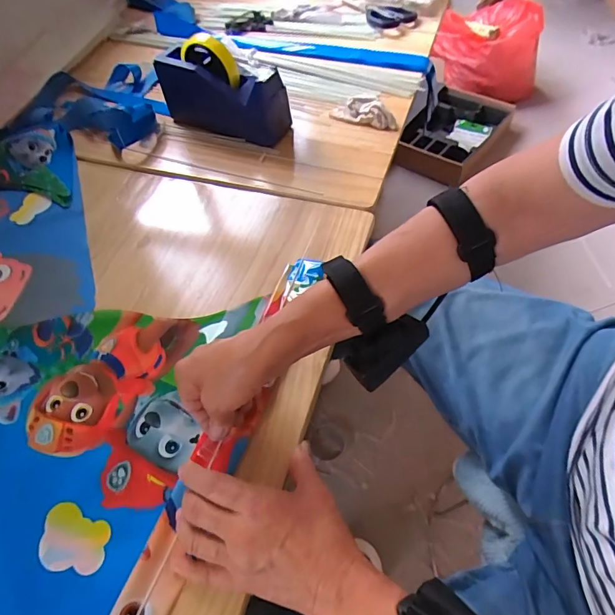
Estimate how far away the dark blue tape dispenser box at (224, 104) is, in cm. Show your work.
Opposite edges: (158, 83), (290, 112)
Actual size ~ 21.2 cm
Size in the image = sqrt((290 - 158)**2 + (112 - 83)**2) = 135 px
Focal length ~ 420 px
Distance from the camera = focal length * actual size / size in the image = 420 * 21.2 / 135 = 66.0 cm
